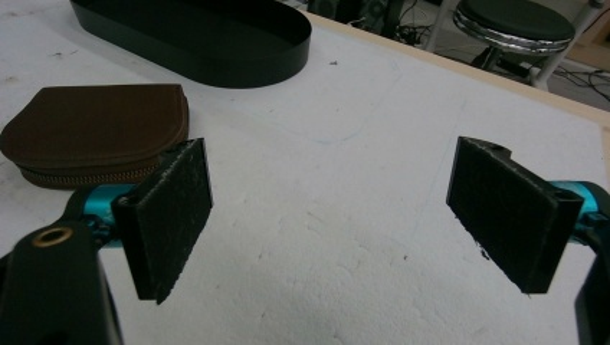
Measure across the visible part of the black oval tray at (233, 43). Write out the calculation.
True size ≈ 20.4 cm
Opposite edges: (114, 43), (308, 43)
Size in pixels = 308 − 114 = 194 px
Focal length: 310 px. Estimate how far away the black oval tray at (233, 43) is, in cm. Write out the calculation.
Depth = focal length × true size / size in pixels = 310 × 20.4 / 194 = 32.6 cm
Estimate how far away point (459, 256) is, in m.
0.190
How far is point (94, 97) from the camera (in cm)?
21.9
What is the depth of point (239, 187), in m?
0.212
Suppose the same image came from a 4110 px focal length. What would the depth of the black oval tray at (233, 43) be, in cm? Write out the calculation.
Depth = focal length × true size / size in pixels = 4110 × 20.4 / 194 = 432.2 cm
